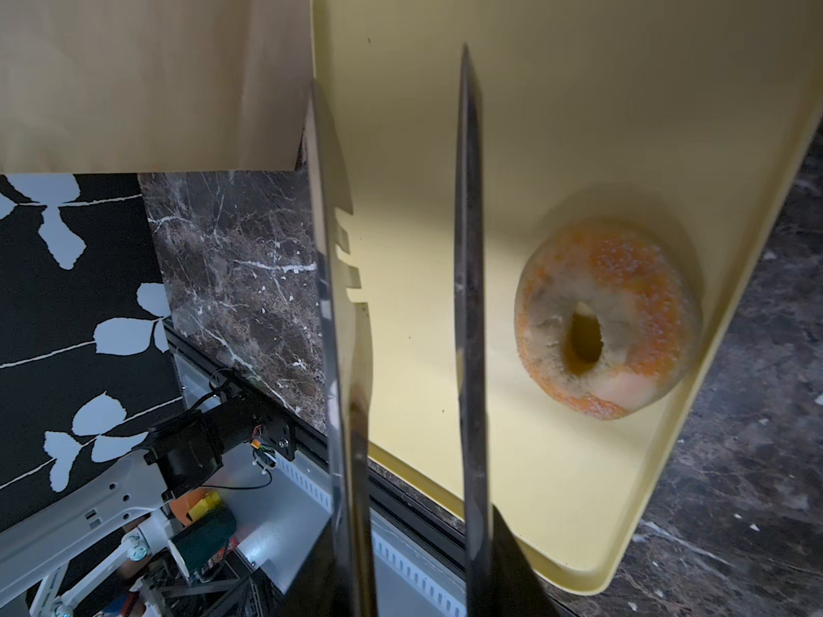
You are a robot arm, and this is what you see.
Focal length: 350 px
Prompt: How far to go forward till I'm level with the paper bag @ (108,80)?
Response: 7 inches.

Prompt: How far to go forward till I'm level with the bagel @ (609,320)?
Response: 3 inches.

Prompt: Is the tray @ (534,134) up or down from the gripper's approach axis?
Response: Up.

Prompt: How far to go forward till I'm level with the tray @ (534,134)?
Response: 6 inches.

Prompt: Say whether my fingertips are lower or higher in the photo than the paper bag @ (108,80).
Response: Lower.

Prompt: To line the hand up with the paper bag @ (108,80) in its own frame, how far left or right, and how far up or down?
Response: Left: 7 inches / up: 4 inches.

